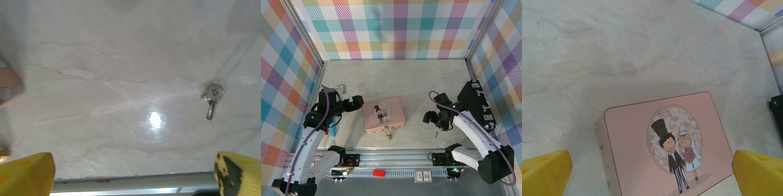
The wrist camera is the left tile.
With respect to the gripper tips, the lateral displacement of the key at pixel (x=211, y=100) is 6.9cm right.
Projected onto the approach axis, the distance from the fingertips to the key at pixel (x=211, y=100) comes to 7.9cm.
